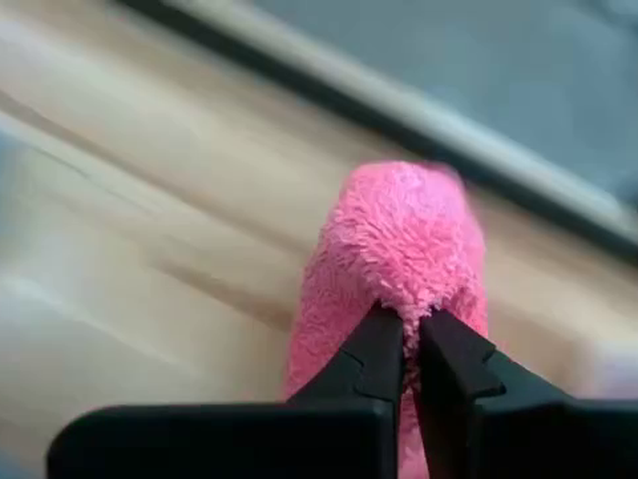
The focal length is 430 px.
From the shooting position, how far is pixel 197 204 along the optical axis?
11.21 inches

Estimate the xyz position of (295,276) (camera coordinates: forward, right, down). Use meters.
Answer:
(0.277, -0.014, 0.023)

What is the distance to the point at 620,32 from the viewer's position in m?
1.42

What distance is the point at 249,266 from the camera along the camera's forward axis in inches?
10.91

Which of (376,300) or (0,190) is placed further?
(0,190)

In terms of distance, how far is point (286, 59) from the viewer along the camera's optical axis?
0.991 ft

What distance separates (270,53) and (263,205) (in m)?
0.11

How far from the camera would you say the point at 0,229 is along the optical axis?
27.4 centimetres

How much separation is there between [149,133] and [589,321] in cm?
32.3

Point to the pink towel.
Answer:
(400,246)

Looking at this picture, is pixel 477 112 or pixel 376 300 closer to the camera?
pixel 376 300

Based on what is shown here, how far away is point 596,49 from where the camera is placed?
1.40 m

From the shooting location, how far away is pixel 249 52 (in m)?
0.30

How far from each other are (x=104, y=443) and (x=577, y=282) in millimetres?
320

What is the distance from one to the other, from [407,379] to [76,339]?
0.23 m

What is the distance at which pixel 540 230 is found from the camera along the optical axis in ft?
0.96

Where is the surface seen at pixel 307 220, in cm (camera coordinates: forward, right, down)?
(28.6, -0.7, -1.3)
